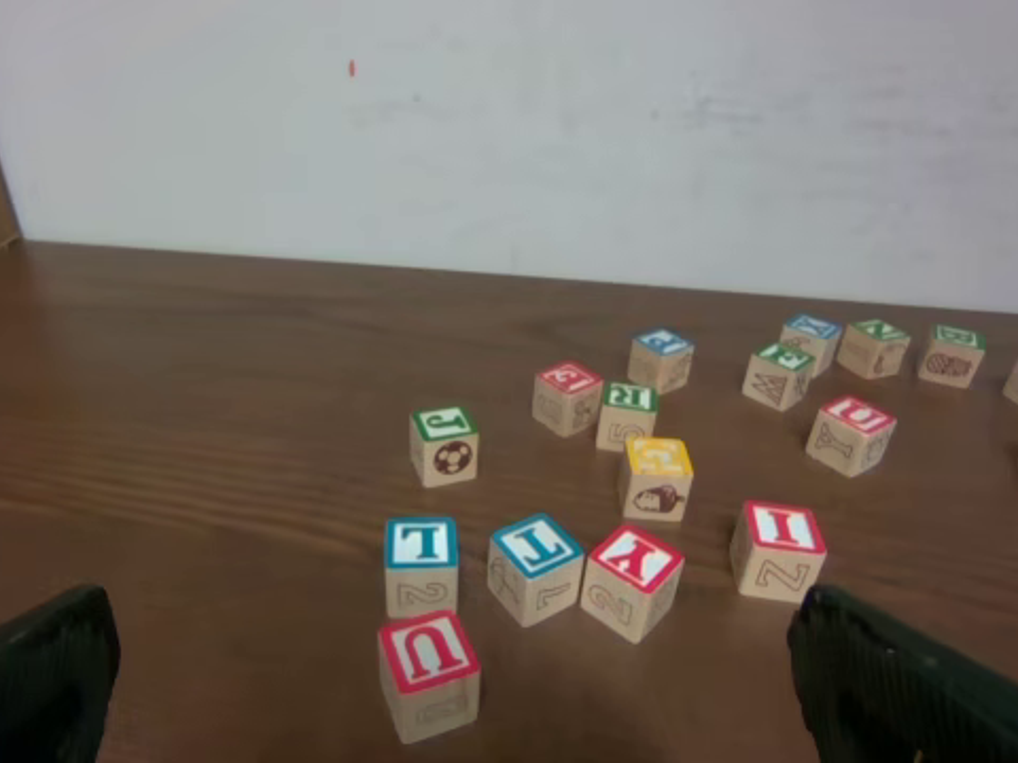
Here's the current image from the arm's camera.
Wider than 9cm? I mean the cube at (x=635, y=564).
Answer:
Nope.
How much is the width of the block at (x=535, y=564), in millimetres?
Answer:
44
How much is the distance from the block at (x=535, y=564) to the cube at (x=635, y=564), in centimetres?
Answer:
4
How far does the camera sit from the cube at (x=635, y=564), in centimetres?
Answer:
28
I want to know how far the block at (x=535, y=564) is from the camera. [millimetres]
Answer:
284
